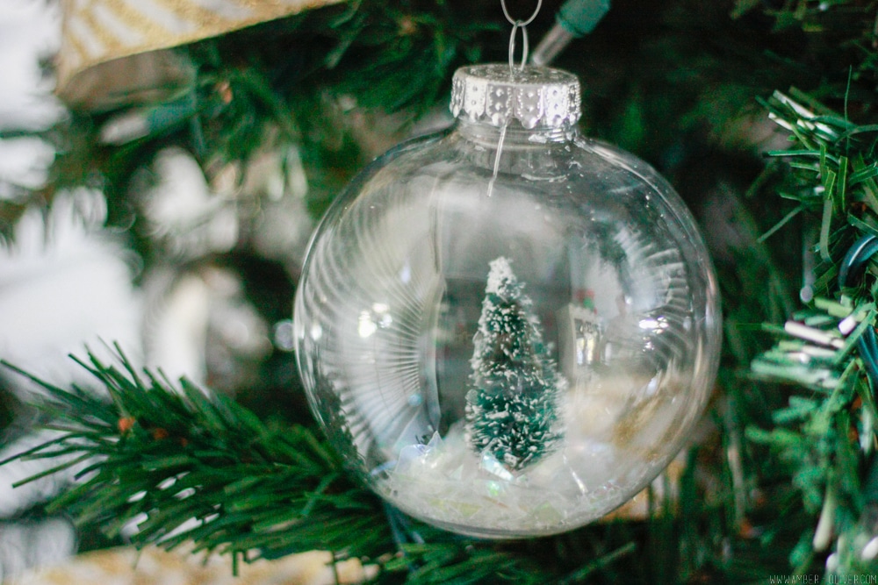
The real-world width of the round glass ball ornament located at (508, 317) is close to 82 mm.
The physical length of the silver ornament cap located at (515, 96) comes to roughly 24 mm.
